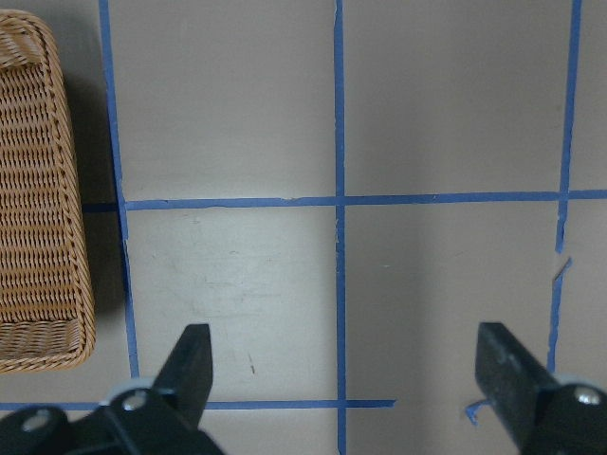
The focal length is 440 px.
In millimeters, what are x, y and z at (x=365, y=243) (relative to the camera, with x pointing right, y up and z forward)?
(63, -18, 474)

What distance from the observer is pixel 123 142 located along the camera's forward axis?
467 mm

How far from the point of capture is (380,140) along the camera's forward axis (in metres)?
0.463

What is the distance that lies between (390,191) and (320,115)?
0.362ft

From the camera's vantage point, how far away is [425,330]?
48.2 centimetres

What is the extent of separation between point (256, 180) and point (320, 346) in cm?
19.5

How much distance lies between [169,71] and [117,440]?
435mm

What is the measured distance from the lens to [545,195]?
1.535 ft

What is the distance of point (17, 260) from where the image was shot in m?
0.465

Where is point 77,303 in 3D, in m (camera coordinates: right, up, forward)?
(-0.225, -0.075, 0.428)

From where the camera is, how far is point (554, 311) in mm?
479

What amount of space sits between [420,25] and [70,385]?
0.547 metres

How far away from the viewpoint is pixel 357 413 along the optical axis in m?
0.492

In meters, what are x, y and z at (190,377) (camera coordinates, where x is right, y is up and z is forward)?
(-0.030, -0.039, 0.113)

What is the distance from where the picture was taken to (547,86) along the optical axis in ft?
1.502

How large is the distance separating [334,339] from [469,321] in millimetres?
149

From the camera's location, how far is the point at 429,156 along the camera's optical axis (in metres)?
0.465

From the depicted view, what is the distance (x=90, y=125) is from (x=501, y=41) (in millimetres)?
440

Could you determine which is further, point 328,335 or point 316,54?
point 328,335
